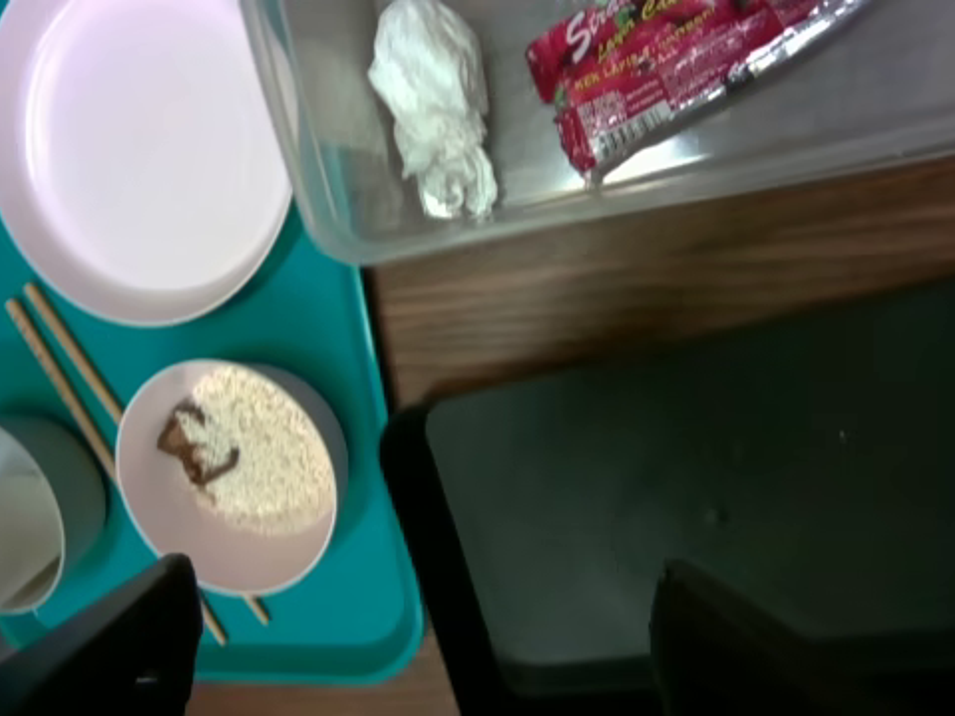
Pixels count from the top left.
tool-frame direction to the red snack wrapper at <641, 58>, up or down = up
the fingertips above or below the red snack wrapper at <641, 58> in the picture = below
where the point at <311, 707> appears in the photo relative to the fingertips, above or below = below
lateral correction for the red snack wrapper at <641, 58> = right
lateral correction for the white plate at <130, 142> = left
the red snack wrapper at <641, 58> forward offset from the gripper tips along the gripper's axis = 20 cm
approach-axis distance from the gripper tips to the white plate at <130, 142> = 28 cm
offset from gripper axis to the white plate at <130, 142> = 15 cm to the left, 3 cm up
